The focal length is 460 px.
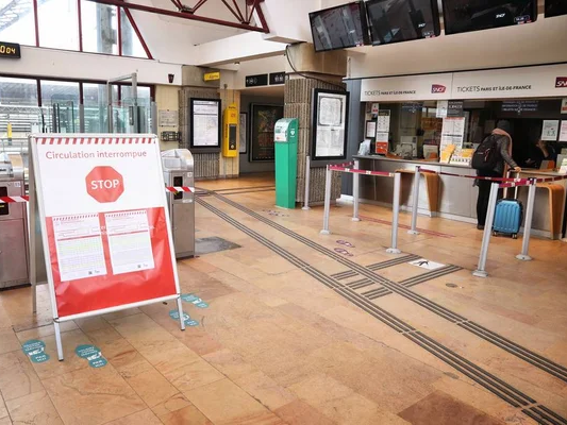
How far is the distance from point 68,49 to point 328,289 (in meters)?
8.64

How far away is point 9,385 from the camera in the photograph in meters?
2.70

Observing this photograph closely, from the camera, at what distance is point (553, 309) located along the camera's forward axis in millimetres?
4203

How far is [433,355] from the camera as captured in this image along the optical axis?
3.26m

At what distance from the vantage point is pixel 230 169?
13.1 m

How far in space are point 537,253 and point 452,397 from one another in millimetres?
4112

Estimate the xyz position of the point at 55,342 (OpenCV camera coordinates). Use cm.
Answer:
(-159, 91, 320)

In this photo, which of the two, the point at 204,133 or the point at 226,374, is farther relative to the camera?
the point at 204,133

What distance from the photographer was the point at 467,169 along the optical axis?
25.6ft

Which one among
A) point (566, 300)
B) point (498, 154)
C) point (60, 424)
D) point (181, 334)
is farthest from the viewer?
point (498, 154)

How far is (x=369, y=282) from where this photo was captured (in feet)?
15.6

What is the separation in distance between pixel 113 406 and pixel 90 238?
3.93 ft

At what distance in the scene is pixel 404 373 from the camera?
9.84 ft

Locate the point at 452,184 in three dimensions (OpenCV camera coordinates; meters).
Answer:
(2.92, -0.49, 8.09)

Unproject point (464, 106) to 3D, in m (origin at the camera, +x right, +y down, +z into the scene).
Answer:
(3.09, -1.81, 8.00)

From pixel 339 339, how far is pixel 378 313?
25.2 inches

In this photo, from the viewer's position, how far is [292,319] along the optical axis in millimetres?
3765

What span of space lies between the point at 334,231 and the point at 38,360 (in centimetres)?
464

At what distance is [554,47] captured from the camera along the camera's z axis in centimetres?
666

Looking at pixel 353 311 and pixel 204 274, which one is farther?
pixel 204 274

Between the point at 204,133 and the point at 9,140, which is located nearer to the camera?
the point at 9,140

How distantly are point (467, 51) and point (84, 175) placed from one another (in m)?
6.60

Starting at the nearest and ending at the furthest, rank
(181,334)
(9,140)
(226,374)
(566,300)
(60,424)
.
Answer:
1. (60,424)
2. (226,374)
3. (181,334)
4. (566,300)
5. (9,140)
